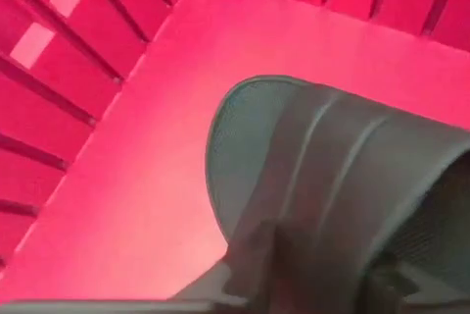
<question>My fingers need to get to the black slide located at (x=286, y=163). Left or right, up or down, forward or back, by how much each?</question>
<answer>It needs 0.7 centimeters left, 2.3 centimeters up and 0.2 centimeters forward.</answer>
